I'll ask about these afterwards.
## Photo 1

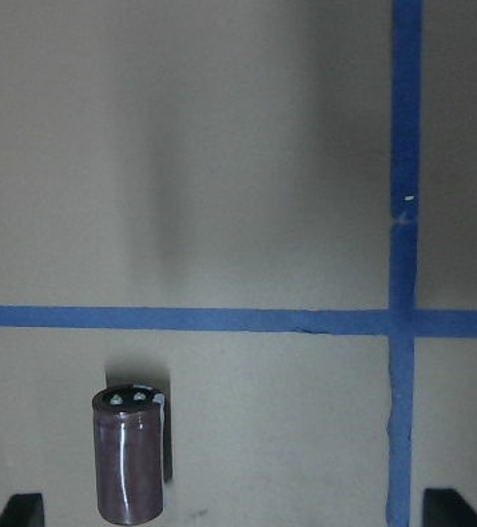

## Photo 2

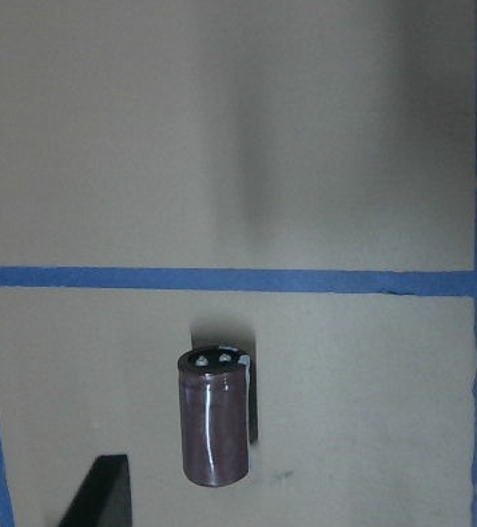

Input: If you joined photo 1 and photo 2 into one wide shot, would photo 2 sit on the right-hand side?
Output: no
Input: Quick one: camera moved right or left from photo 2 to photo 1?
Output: right
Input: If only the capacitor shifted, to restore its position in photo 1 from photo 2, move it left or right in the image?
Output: left
